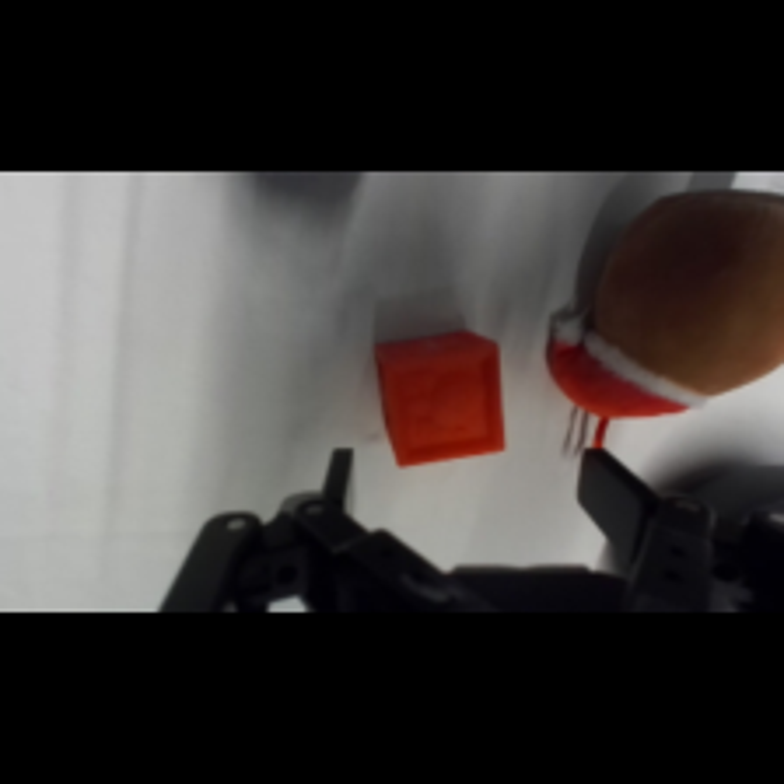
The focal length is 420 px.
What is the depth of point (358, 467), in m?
0.259
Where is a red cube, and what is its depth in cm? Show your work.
Position in the image: (442, 397)
Edges: (387, 405), (497, 390)
Size in pixels = √((497 − 387)² + (405 − 390)²) = 111 px
Actual size ≈ 5.3 cm
Distance = focal length × actual size ÷ size in pixels = 420 × 5.3 ÷ 111 = 20.1 cm
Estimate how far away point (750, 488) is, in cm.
23.8
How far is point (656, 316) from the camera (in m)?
0.193
